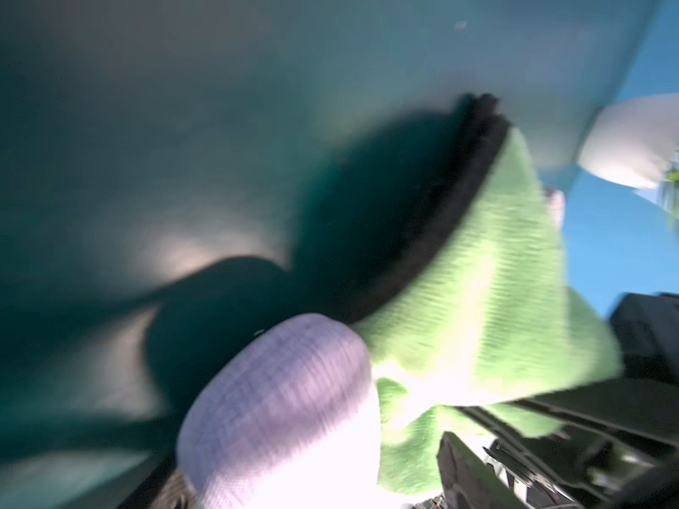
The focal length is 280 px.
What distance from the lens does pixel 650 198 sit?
0.48m

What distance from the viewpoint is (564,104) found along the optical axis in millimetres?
243

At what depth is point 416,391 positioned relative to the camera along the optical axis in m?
0.10

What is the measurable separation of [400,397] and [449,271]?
51 millimetres

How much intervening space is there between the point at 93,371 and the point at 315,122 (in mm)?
75

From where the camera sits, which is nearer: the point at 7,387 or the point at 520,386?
the point at 7,387

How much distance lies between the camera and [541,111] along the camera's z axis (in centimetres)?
20.7

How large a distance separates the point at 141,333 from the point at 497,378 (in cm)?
11.1

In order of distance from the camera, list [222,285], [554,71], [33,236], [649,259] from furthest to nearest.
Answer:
[649,259], [554,71], [222,285], [33,236]

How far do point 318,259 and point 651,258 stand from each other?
0.64 metres

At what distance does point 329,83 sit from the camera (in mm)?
75

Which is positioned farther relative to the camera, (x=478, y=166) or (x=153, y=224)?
(x=478, y=166)

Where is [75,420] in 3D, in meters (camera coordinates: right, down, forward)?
(-0.059, 0.034, 0.057)

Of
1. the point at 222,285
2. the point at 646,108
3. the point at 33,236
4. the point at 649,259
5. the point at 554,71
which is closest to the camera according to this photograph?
the point at 33,236

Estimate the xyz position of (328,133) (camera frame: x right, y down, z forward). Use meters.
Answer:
(-0.003, -0.031, 0.081)

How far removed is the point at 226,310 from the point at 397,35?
87mm

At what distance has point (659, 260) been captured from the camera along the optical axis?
0.49m

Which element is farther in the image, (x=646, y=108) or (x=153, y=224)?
(x=646, y=108)

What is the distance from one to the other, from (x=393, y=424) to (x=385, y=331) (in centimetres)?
5.6

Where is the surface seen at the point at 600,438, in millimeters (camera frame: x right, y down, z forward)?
(99, 65, 110)

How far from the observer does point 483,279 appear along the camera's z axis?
10.2cm

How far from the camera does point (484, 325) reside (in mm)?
103

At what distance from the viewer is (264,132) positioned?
67 mm
